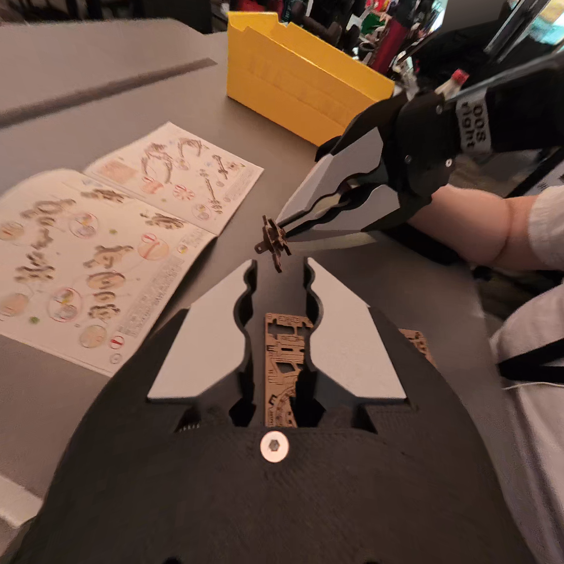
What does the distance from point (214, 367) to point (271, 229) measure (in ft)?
0.37

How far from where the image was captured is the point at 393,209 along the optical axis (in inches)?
7.69

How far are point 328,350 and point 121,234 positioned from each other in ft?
0.63

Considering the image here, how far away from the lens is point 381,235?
348mm

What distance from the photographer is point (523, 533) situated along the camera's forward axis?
18.2cm

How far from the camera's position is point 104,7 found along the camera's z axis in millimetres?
1914

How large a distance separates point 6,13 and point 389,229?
2.96 metres

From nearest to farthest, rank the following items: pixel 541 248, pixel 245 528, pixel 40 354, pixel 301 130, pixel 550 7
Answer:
pixel 245 528 → pixel 40 354 → pixel 541 248 → pixel 301 130 → pixel 550 7

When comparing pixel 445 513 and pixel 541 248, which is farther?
pixel 541 248

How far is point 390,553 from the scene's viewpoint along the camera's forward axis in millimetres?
38

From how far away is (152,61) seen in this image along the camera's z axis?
0.41m

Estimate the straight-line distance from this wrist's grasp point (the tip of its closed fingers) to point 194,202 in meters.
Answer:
0.15

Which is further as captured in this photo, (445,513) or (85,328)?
(85,328)

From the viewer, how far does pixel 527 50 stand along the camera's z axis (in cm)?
133.9

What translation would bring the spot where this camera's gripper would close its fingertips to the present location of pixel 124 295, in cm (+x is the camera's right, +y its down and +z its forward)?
(-11.5, 2.4, 2.0)

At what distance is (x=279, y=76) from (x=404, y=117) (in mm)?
306

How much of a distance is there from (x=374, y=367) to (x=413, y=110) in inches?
7.64

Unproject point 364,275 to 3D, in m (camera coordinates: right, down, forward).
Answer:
(0.101, -0.007, 0.287)

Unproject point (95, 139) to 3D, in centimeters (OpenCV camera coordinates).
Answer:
(-20.6, -15.8, 26.2)

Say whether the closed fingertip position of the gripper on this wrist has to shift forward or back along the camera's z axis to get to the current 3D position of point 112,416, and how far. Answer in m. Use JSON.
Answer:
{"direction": "back", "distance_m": 0.093}

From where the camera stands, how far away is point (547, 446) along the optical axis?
0.21 metres

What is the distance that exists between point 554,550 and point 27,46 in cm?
76.8

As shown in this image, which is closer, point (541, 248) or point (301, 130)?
point (541, 248)

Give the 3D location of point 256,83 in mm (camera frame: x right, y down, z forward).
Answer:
(-44, -332, 396)

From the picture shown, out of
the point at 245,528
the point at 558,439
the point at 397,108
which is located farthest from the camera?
the point at 558,439

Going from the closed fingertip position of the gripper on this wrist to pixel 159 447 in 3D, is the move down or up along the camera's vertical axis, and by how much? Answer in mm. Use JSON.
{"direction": "down", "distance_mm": 49}

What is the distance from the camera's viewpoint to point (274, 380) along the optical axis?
0.18m
